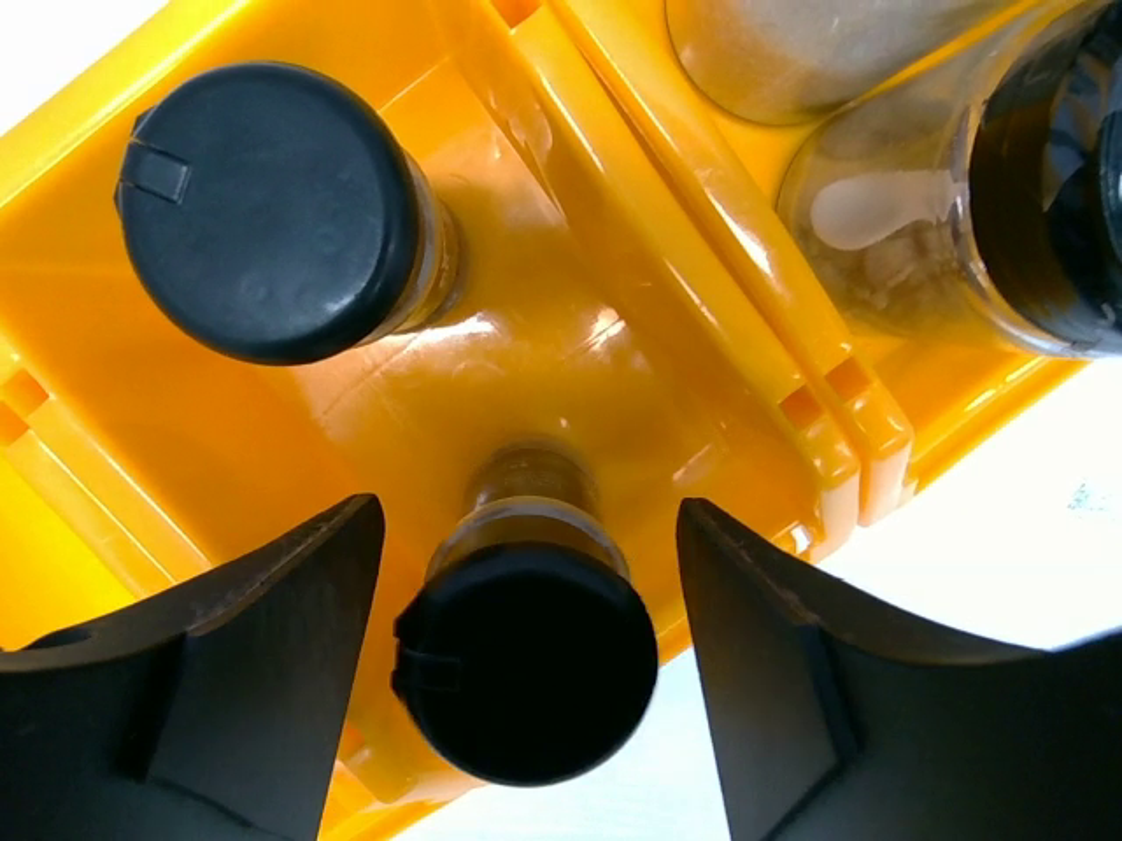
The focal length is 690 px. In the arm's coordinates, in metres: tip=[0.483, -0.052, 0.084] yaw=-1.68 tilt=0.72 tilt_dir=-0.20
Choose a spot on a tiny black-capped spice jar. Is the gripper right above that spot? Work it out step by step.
Tiny black-capped spice jar: at (528, 663)
Where the gripper would land: (528, 509)
Error right in the image ≈ -0.002 m
Error up in the image ≈ -0.011 m
Image right, in the arm's axes = (cos(yaw), sin(yaw)) = (cos(-1.68), sin(-1.68)) = (-0.109, -0.994)
Image up, in the arm's axes = (-sin(yaw), cos(yaw)) = (0.994, -0.109)
Move = error right * image right + error up * image up = -0.002 * (-0.109, -0.994) + (-0.011) * (0.994, -0.109) = (-0.011, 0.003) m
Goal = tip + move = (0.483, -0.052) + (-0.011, 0.003) = (0.472, -0.049) m
Distance to move = sqrt((-0.011)^2 + 0.003^2) = 0.011 m
Lined up (within 0.02 m)? 0.011 < 0.02, so yes
